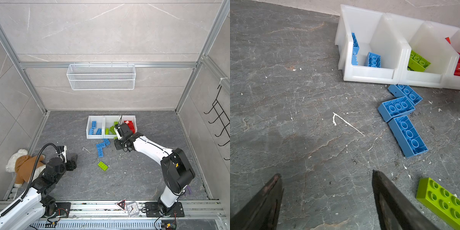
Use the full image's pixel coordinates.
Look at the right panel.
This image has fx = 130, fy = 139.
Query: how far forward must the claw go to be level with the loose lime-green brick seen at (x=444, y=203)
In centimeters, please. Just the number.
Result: 4
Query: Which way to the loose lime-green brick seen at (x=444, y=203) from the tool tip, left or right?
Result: right
